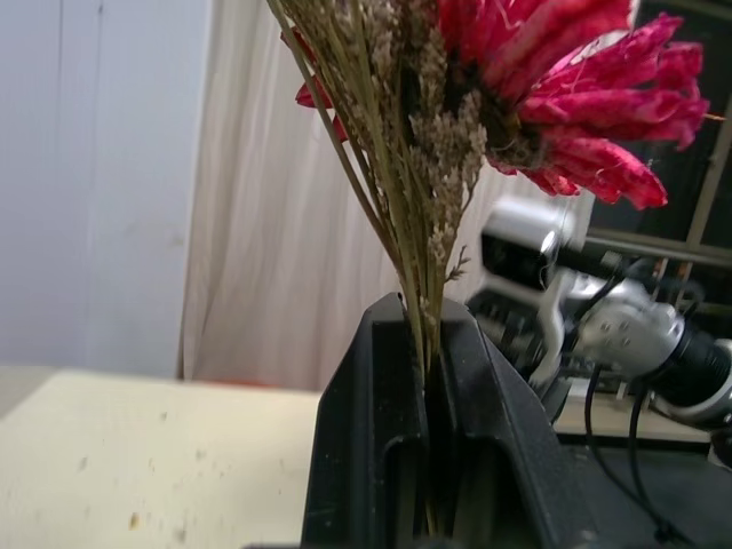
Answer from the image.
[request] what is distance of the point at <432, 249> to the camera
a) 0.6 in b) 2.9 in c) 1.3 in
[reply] b)
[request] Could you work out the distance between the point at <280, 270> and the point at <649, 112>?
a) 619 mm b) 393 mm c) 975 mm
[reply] c)
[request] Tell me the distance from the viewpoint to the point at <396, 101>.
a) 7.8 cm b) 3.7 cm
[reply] a)
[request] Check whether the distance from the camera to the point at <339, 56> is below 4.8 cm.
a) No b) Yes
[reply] a)
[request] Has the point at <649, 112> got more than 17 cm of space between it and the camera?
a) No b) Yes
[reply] a)
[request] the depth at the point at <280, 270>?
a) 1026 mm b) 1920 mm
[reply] a)
